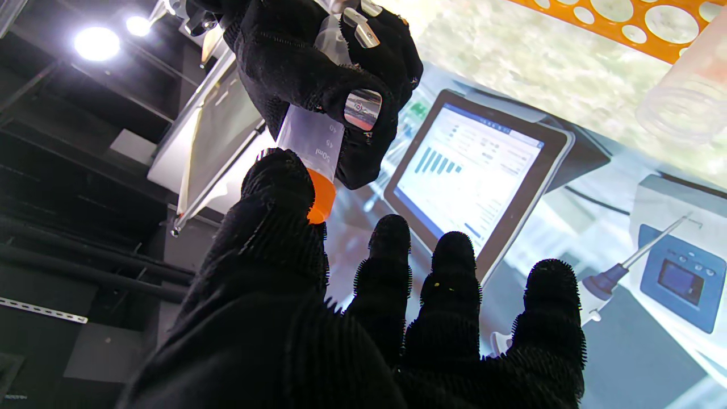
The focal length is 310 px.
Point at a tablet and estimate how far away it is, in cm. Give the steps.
Position in the image: (483, 157)
Edges: (429, 248), (508, 115)
Span in pixels = sqrt((508 - 429)^2 + (248 - 115)^2) = 155 px
Physical span ≈ 37.6 cm
Depth = focal length * physical span / span in pixels = 310 * 37.6 / 155 = 75.2 cm
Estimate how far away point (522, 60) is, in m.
0.465
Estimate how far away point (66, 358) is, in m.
1.774
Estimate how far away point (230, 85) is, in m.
2.113
